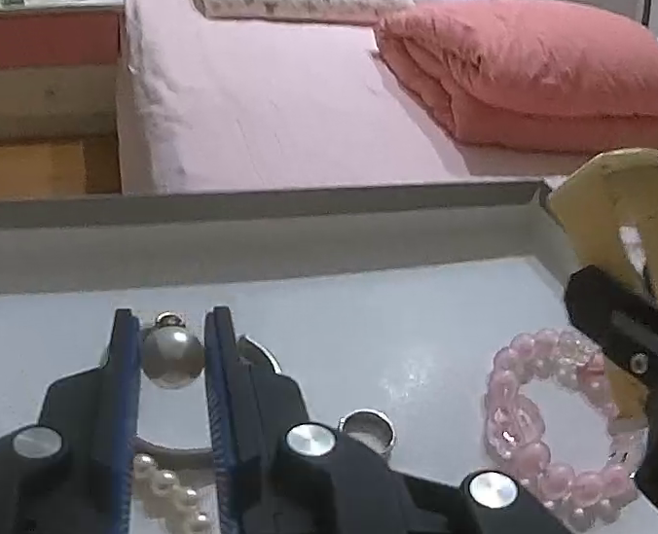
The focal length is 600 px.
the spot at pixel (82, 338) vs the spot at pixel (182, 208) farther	the spot at pixel (182, 208)
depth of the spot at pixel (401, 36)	1.4 m
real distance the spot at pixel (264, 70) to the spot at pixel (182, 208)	1.1 m
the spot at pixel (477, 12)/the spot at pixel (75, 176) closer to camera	the spot at pixel (477, 12)
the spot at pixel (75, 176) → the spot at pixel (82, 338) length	1.5 m
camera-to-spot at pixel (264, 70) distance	1.3 m
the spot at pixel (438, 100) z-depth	1.2 m
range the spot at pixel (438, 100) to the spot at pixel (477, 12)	0.2 m
